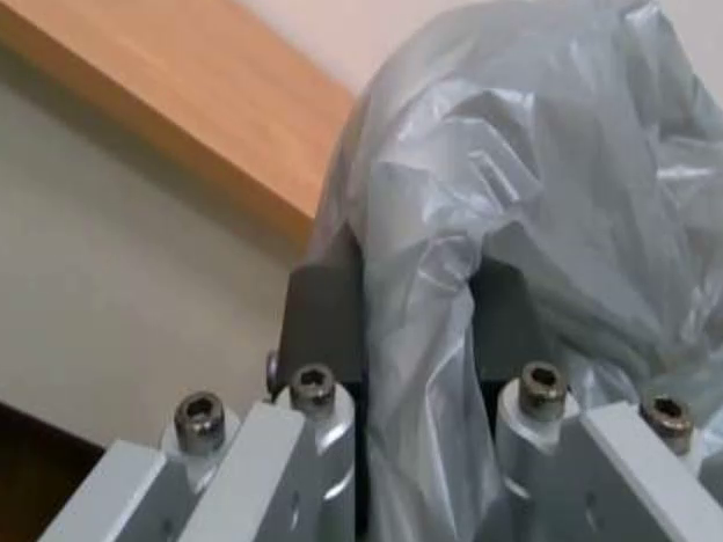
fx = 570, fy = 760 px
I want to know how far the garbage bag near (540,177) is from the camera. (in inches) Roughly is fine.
Its depth is about 5 inches.
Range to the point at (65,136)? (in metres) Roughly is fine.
That's 0.24 metres.
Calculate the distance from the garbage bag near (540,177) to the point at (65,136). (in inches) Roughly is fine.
Looks like 8 inches.
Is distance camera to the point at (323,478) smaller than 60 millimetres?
no
